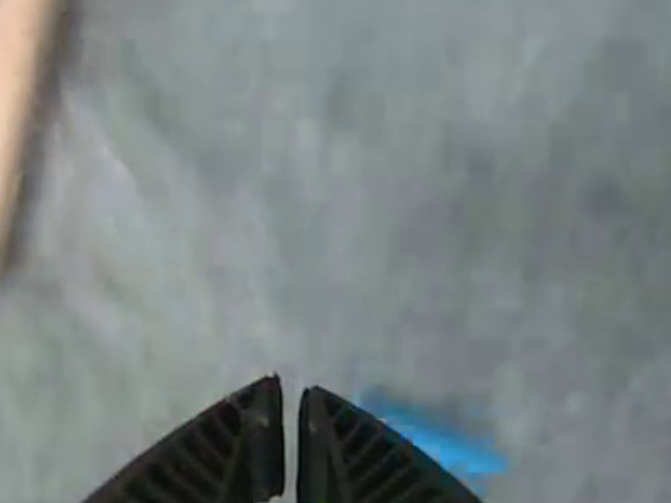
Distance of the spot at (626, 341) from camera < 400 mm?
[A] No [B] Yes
B
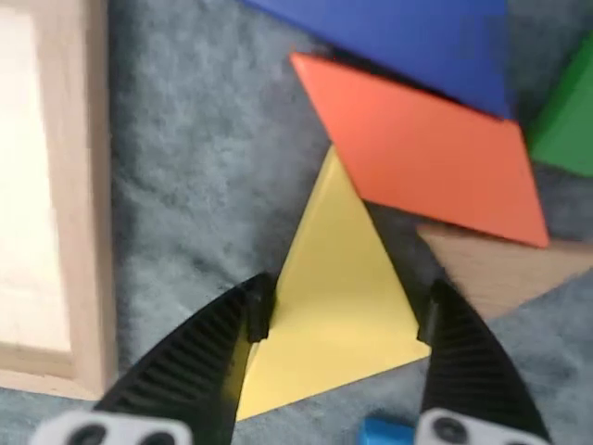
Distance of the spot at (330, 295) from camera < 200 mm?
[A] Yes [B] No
A
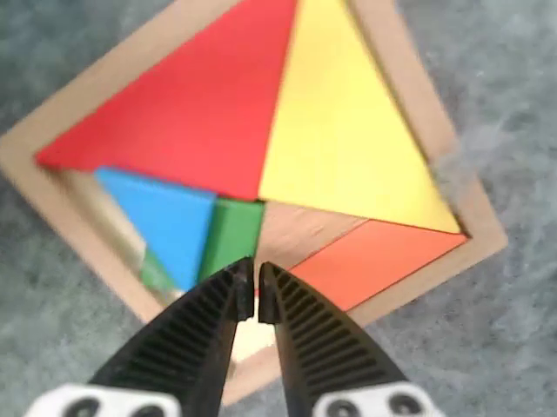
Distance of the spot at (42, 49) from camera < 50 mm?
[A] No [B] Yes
A
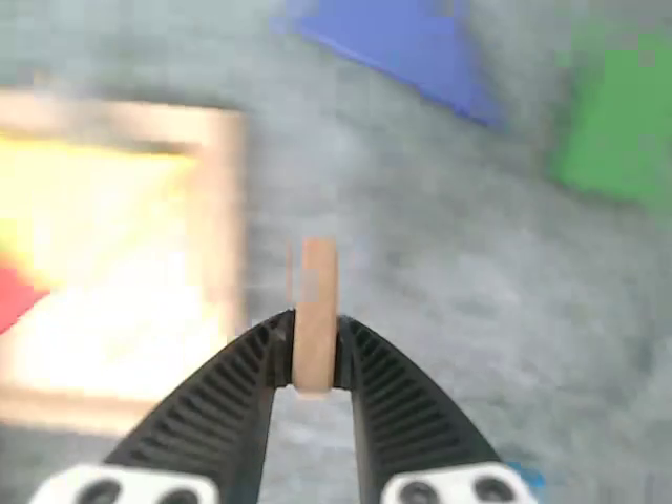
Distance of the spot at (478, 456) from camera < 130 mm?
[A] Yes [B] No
A
